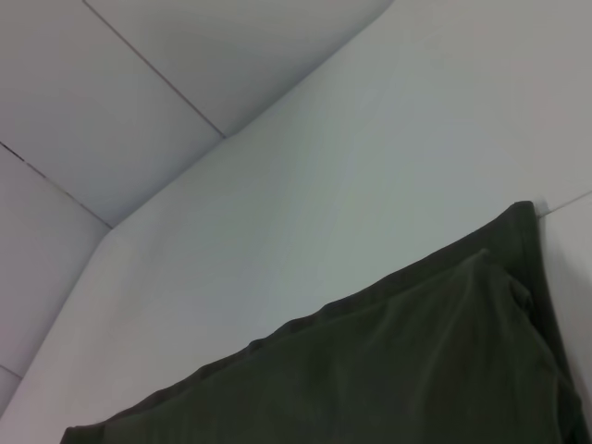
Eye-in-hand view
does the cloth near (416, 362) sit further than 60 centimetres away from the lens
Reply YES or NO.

NO

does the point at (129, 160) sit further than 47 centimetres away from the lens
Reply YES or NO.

YES

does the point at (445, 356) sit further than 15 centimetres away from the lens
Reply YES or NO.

YES

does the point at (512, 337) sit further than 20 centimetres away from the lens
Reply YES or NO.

YES

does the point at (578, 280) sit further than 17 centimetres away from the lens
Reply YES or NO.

YES

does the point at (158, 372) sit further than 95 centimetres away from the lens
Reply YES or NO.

NO

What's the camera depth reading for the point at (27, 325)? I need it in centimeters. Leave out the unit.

101.3

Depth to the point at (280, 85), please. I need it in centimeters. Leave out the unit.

93.1

